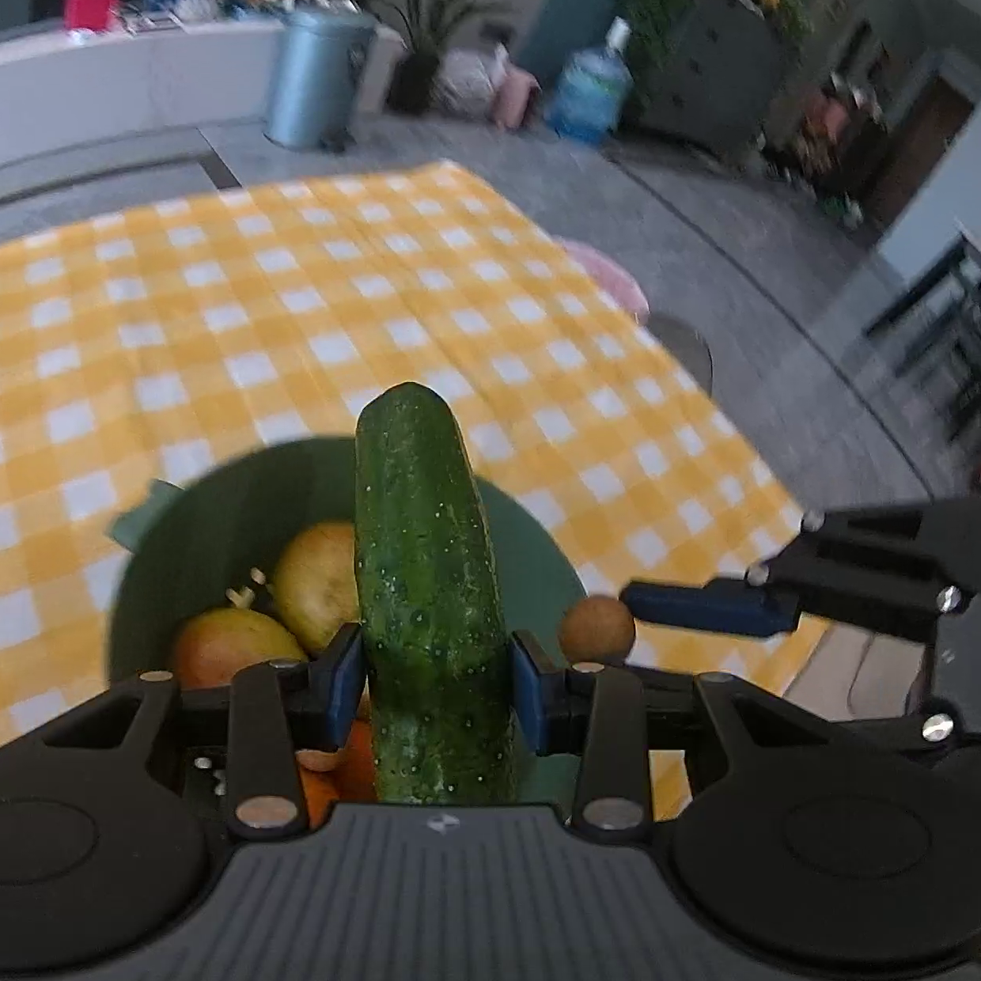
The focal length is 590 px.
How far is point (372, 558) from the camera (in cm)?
14.5
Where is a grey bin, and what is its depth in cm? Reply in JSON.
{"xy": [327, 45], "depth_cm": 112.1}
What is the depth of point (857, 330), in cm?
204.1
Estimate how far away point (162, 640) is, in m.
0.213
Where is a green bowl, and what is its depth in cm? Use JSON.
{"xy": [195, 541], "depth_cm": 22.8}
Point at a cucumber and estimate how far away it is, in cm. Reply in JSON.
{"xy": [433, 620], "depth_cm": 13.3}
